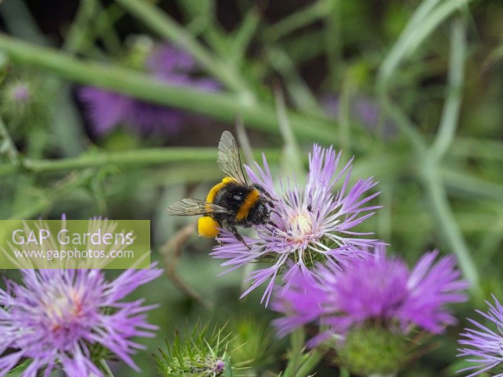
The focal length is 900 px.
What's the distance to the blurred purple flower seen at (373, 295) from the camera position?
6.6 inches

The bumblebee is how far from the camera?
7.5 inches

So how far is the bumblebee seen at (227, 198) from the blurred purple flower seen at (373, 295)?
1.6 inches

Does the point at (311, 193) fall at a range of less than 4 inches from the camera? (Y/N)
N

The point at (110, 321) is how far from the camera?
6.6 inches

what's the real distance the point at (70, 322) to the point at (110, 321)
0.3 inches

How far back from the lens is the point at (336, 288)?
6.6 inches

